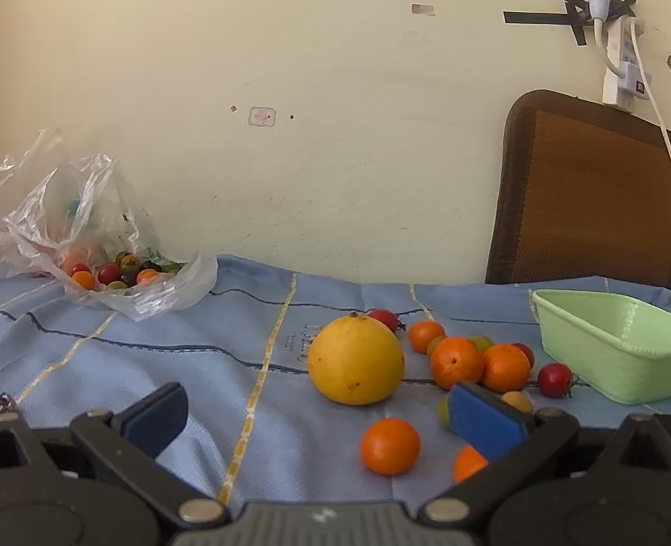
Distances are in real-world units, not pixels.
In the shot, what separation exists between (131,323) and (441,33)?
0.52 m

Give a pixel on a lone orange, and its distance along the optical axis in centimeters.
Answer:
(389, 446), 19.6 centimeters

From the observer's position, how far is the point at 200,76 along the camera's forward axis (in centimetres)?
50.3

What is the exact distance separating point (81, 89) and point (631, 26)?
0.80m

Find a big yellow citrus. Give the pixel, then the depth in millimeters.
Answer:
[355,361], 251 millimeters

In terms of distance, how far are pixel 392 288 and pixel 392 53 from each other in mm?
316

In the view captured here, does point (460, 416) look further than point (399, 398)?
No

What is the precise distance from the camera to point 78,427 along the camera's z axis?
0.08 meters

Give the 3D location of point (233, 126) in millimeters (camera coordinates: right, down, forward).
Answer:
(-136, -197, 522)

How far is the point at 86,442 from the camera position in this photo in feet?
0.24

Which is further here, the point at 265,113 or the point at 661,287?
the point at 661,287

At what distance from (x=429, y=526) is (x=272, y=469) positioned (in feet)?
0.52

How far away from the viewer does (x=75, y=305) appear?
1.209ft

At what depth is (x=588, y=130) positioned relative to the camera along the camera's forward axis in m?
0.49

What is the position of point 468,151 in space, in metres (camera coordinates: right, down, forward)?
(0.180, -0.165, 0.530)

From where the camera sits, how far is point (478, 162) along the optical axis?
1.752ft

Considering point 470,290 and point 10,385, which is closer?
point 10,385

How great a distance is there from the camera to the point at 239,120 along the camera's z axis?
52.1 centimetres

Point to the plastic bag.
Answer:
[90,235]

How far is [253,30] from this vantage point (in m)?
0.49
